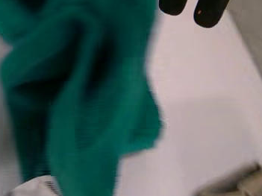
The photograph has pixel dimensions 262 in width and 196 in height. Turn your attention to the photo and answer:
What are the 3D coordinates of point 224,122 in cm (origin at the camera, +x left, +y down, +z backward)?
(-13.3, 3.4, -44.6)

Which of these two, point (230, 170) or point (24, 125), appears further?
point (230, 170)

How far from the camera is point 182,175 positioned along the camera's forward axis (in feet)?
1.089

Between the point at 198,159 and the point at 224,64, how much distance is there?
224 mm

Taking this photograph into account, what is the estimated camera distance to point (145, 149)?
30.3 cm

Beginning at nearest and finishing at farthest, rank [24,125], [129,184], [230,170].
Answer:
[24,125] → [129,184] → [230,170]

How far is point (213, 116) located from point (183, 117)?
0.075m

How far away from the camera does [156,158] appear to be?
31.3cm

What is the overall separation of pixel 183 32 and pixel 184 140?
0.596ft

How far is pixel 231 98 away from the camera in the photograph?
19.52 inches

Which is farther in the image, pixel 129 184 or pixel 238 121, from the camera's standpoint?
pixel 238 121

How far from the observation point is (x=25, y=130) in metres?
0.215

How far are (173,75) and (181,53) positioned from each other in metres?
0.053

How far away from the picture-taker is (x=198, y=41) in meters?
0.485

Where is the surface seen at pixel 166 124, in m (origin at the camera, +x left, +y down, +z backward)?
(-0.040, 0.029, -0.345)

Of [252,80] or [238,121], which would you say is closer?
[238,121]

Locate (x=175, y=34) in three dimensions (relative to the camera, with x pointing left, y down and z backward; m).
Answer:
(-0.065, -0.094, -0.437)

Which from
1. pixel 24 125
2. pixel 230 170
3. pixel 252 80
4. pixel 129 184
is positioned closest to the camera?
pixel 24 125

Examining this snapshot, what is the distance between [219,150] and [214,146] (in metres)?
0.011

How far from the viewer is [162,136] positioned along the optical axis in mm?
333

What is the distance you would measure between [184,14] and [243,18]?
22.3 centimetres

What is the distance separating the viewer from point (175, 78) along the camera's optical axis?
1.288 ft

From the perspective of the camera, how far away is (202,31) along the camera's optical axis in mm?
511
